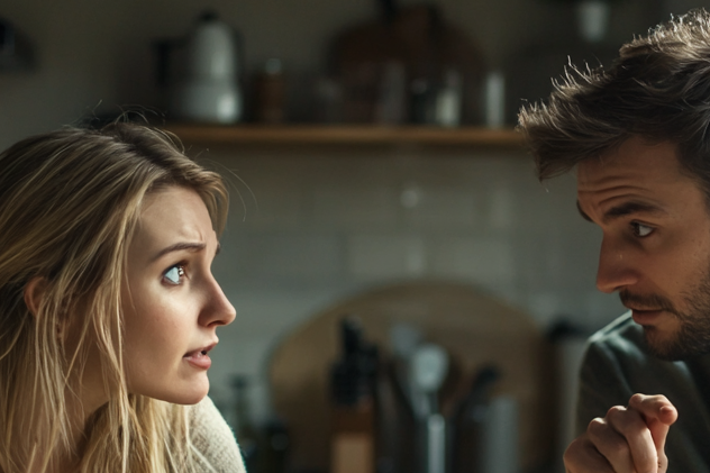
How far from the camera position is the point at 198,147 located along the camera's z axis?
313cm

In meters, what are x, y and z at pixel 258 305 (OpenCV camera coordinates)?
(-0.24, 0.17, 3.18)

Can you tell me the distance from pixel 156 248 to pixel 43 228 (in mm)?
124

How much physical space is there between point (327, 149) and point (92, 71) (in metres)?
0.61

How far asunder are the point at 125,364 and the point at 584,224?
6.44 feet

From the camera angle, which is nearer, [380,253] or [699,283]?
[699,283]

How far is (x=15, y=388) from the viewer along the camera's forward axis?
56.2 inches

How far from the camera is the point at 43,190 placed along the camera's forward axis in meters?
1.42

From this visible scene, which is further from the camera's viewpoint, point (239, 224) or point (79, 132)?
point (239, 224)

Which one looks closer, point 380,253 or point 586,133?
point 586,133

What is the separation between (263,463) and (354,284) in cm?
50

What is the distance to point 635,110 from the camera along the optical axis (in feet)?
4.76

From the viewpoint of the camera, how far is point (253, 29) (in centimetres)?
324

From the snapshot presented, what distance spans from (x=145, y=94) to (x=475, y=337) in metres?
1.02

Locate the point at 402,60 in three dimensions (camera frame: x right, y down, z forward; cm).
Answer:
(12, -43, 316)

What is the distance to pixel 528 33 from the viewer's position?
3230mm

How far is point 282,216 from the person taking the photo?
3.20 metres

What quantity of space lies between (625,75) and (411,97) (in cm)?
162

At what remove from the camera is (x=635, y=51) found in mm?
1495

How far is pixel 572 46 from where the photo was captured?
3.11m

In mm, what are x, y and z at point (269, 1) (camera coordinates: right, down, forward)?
(-215, -588, 3241)
